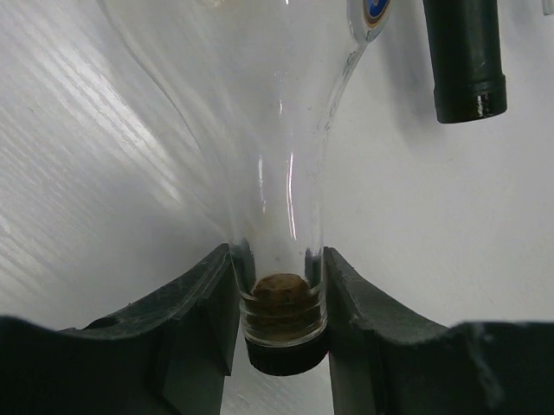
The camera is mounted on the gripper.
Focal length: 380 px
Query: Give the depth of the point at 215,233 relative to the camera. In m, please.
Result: The point at 215,233 sits about 0.164m away.
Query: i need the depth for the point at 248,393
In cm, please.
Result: The depth is 17.3cm.
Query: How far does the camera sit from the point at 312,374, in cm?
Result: It's 18.6cm away.
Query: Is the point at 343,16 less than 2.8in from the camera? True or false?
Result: false
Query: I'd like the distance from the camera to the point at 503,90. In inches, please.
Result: Roughly 6.6in from the viewpoint.
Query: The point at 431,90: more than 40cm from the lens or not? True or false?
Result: false
